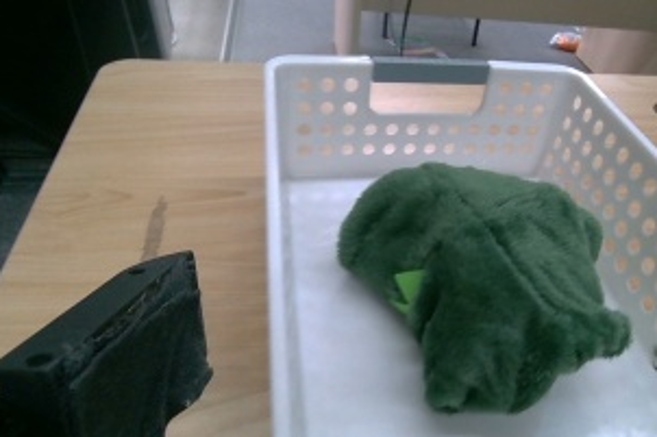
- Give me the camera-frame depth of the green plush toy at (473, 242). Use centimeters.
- 20.9 cm.
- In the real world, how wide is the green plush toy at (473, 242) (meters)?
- 0.105 m.
